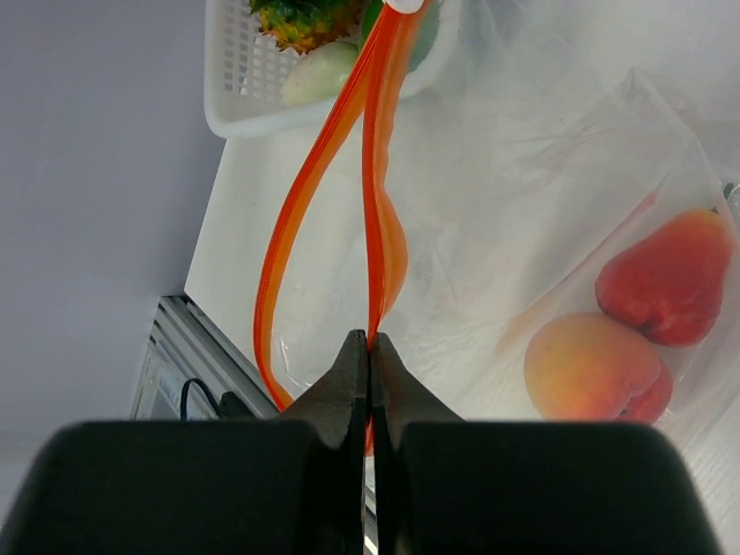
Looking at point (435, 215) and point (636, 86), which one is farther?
point (435, 215)

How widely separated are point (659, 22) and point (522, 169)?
0.397 ft

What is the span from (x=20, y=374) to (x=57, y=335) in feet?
0.215

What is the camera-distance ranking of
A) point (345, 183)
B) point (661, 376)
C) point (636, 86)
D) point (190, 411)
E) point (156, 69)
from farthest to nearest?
point (190, 411) → point (156, 69) → point (345, 183) → point (636, 86) → point (661, 376)

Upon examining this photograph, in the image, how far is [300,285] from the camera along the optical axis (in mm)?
497

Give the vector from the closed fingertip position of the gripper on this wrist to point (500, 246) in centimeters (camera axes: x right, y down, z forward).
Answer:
(10.0, -4.7, 20.5)

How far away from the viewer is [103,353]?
2.190 ft

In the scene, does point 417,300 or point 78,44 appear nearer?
point 417,300

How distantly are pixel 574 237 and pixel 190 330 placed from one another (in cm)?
52.5

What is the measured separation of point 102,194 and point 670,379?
2.008ft

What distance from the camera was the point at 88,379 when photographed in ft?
2.205

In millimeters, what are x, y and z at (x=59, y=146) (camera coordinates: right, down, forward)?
(-350, -151, 497)

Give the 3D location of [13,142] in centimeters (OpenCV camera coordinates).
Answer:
(-37.6, -14.5, 46.6)

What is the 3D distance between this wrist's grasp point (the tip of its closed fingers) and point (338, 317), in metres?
0.313

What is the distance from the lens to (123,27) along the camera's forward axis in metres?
0.481

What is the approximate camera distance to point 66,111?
485 millimetres

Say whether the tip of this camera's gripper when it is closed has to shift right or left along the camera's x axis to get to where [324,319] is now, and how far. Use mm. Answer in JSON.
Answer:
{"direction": "left", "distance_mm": 51}

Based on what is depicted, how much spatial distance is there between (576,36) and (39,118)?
51.9 cm

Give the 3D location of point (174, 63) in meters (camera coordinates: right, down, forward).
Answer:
(-0.240, -0.262, 0.536)

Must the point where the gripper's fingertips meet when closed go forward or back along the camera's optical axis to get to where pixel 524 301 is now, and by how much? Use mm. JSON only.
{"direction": "forward", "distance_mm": 193}

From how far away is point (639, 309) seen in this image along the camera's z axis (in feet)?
0.893

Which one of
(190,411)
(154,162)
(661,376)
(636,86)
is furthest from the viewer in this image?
(190,411)

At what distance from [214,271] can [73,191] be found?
0.185m

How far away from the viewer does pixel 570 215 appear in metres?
0.321

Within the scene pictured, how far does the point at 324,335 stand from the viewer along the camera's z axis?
47.4 centimetres

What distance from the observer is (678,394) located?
28.1 centimetres
